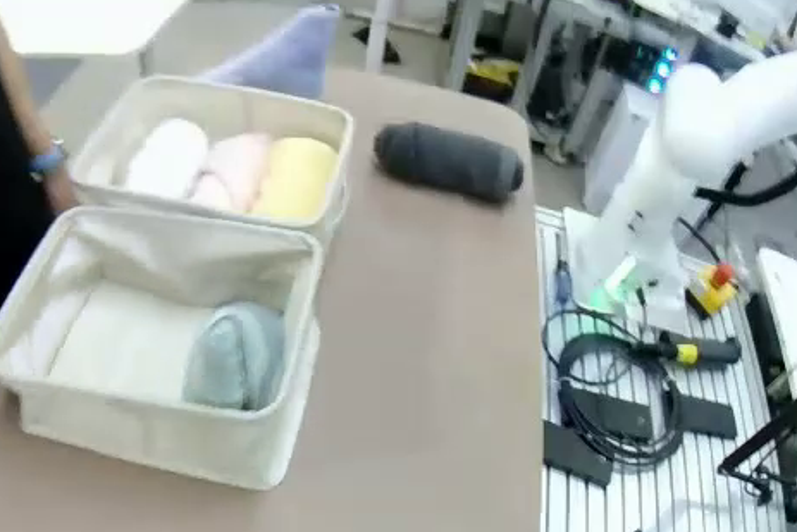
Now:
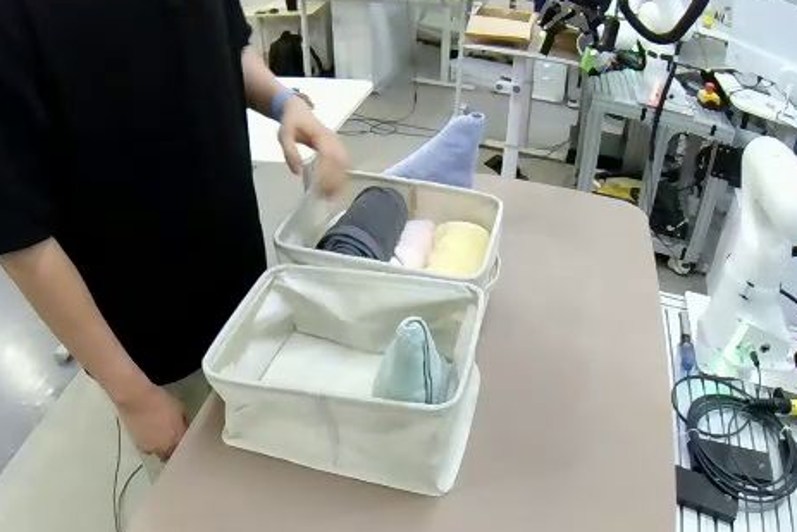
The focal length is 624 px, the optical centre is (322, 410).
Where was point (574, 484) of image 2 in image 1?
[426, 471]
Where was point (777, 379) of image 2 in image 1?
[664, 319]
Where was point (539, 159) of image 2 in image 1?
[411, 32]
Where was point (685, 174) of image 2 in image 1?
[571, 60]
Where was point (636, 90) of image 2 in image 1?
out of view
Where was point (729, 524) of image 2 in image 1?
[601, 488]
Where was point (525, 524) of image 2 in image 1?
[369, 523]
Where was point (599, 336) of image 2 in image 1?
[465, 278]
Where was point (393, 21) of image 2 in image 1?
out of view
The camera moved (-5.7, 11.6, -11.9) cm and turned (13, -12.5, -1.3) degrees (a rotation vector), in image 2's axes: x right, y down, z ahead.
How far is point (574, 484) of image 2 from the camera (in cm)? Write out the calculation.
In image 1: (426, 471)
Lens distortion: too large to triangulate
Depth by eye ≈ 67.7 cm
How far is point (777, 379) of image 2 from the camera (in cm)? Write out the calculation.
In image 1: (664, 319)
Lens distortion: too large to triangulate
Depth by eye ≈ 92.3 cm
